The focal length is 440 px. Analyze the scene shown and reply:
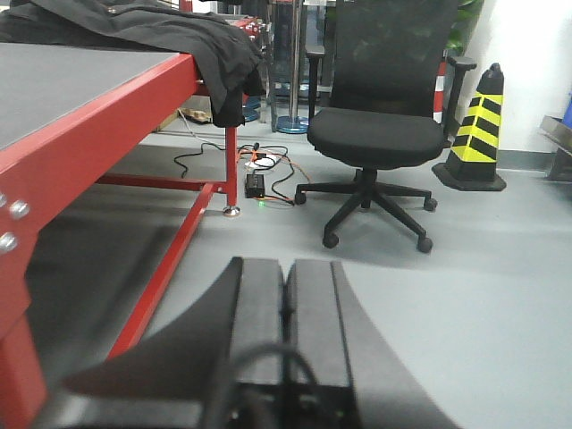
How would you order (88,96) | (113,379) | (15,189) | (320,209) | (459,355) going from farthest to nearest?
(320,209)
(459,355)
(88,96)
(15,189)
(113,379)

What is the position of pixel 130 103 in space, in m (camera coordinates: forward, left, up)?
(0.793, 0.259, 0.158)

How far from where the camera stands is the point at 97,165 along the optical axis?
2.223ft

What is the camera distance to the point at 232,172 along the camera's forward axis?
6.149 feet

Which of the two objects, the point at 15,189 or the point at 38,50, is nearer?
the point at 15,189

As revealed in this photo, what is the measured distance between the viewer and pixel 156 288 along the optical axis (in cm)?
125.4

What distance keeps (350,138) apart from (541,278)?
848mm

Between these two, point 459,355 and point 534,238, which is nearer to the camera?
point 459,355

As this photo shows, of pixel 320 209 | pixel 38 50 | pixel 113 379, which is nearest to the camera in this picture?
pixel 113 379

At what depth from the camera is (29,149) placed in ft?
1.674

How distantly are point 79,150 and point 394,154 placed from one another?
3.651ft

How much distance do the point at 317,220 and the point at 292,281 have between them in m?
1.840

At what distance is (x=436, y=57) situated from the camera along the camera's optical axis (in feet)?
5.970

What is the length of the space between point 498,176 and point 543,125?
0.326 metres

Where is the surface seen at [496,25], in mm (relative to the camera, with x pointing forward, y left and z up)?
(2481, -1183, 910)

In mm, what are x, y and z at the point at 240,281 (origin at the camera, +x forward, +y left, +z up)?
(107, 9, -21)

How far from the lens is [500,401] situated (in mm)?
1145

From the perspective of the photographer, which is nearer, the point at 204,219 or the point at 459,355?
the point at 459,355

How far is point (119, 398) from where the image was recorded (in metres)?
0.062

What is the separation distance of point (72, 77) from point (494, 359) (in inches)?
50.14

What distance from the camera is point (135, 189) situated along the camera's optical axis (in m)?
2.132

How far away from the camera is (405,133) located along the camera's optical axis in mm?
1637
